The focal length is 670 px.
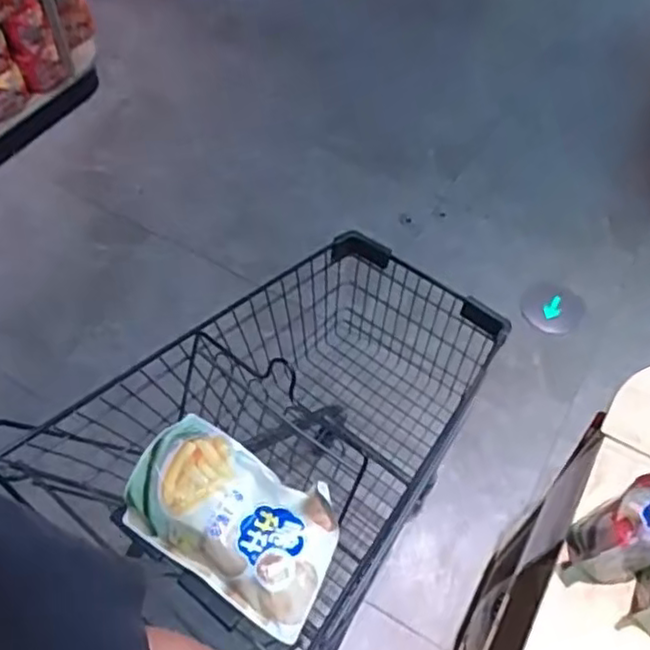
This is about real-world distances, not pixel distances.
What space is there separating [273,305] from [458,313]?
29.4 cm

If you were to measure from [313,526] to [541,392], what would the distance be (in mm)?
1191

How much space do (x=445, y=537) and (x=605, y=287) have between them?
934mm

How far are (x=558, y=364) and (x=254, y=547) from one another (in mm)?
1314

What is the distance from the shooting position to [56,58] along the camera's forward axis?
7.877 ft

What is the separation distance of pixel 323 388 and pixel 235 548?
50.3 centimetres

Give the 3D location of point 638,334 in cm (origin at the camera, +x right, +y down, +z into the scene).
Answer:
(87.3, 2.7, 187.2)

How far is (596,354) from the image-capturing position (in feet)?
6.117

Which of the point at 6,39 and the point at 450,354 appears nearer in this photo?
the point at 450,354

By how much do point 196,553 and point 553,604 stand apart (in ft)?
1.397

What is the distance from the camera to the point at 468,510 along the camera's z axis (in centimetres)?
152.7

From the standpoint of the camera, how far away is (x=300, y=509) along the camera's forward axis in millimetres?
818

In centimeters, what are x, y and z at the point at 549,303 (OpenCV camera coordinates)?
(65.2, -6.2, 194.8)

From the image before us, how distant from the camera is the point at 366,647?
4.652ft

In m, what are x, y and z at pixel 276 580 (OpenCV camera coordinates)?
(-0.058, 0.304, 0.791)

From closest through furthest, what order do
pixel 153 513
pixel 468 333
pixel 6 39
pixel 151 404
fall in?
pixel 153 513 → pixel 151 404 → pixel 468 333 → pixel 6 39

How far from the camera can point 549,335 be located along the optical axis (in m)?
1.918

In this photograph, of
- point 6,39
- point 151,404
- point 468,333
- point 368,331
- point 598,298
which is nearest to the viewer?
point 151,404

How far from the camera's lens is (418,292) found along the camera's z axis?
3.576 ft

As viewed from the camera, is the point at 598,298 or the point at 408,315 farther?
the point at 598,298

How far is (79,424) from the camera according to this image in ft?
2.797

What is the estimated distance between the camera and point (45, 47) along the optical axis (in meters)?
2.287
